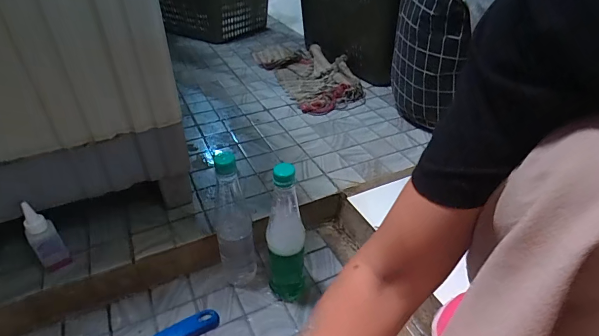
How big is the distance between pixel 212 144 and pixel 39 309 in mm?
470

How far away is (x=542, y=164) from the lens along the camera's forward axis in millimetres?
211

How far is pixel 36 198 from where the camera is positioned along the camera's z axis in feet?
1.838

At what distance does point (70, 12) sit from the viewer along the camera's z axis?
486mm

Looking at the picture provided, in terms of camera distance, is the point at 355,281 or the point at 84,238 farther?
the point at 84,238

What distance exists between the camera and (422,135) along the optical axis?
2.956ft

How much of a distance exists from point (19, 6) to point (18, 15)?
1.1cm

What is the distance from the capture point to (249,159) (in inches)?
32.47

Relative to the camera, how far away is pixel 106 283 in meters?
0.596

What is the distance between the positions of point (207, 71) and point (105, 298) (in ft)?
2.831

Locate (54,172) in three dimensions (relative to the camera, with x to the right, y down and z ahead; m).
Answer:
(-0.372, 0.007, 0.548)

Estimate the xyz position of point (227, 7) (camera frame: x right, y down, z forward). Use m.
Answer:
(-0.283, -0.629, 1.420)

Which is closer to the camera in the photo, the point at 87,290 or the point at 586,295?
the point at 586,295

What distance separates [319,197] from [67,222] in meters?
0.453

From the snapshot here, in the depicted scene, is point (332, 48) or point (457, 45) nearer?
point (457, 45)

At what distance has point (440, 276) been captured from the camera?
306 mm

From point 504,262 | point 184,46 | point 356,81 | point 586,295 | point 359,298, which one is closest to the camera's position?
point 586,295

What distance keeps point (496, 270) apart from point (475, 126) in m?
0.095

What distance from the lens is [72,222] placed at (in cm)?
62.9

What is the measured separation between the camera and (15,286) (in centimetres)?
56.6

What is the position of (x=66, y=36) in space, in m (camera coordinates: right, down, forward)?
(-0.328, -0.186, 0.510)

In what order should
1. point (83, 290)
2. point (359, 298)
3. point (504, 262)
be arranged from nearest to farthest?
point (504, 262)
point (359, 298)
point (83, 290)

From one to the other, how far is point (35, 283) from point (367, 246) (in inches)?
21.19
